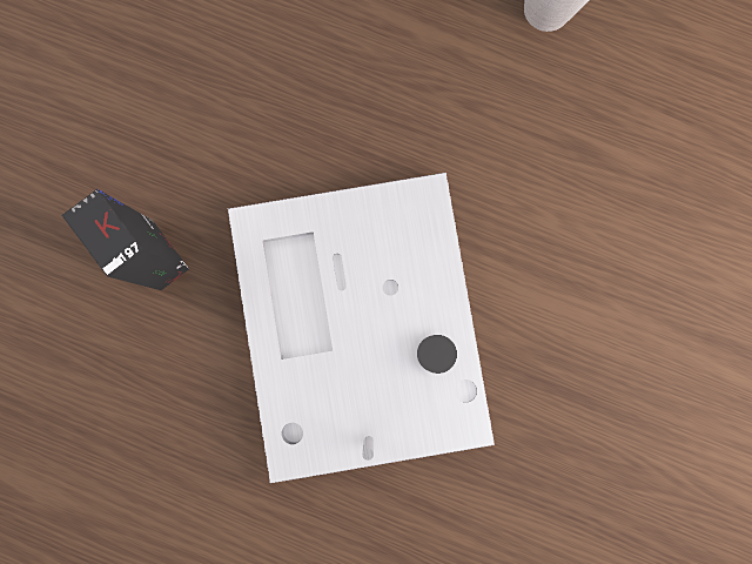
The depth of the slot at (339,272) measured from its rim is 0.5 cm.
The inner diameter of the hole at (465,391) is 1.6 cm.
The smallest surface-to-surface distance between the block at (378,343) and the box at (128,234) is 3.8 cm.
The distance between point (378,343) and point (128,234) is 18.5 cm.
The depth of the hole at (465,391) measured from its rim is 0.4 cm.
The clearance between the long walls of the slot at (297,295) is 3.6 cm.
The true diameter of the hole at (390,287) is 1.1 cm.
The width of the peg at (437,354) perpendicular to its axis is 2.6 cm.
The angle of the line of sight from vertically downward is 5°.
